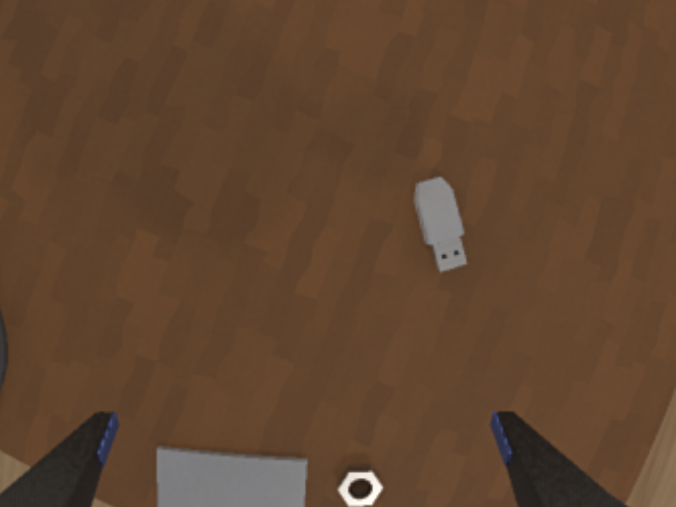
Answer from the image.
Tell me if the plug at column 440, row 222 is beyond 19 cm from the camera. Yes
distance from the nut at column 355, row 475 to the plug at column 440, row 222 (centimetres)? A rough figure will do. Straight line: 11 cm.
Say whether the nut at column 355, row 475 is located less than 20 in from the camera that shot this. Yes
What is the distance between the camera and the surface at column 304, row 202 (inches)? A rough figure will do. Roughly 10 in.
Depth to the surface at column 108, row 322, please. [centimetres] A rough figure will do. 24 cm, roughly.
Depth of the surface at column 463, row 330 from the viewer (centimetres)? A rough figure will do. It's 25 cm away.
